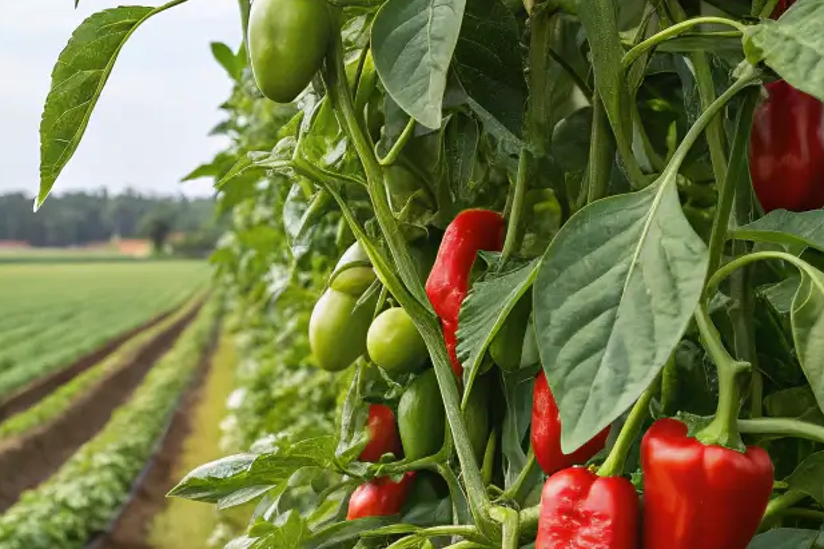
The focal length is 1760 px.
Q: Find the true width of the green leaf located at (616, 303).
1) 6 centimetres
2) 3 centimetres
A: 1)
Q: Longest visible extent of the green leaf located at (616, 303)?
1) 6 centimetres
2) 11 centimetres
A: 2)
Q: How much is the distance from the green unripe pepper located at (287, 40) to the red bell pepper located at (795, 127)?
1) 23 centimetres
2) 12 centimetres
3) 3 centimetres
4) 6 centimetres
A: 1)
